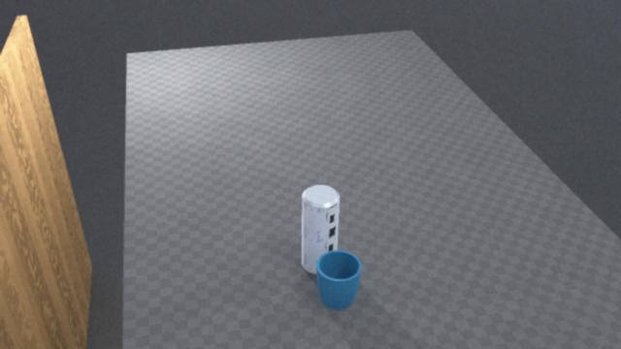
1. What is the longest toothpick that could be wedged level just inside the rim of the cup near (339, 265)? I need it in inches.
2.2
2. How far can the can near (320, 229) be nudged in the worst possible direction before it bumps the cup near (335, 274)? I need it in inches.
0.6
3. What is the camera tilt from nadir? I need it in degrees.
55
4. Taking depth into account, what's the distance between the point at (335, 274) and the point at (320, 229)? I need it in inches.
3.0
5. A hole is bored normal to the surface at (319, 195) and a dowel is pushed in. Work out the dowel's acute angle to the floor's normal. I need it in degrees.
0
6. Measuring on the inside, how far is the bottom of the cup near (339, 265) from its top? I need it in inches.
2.3
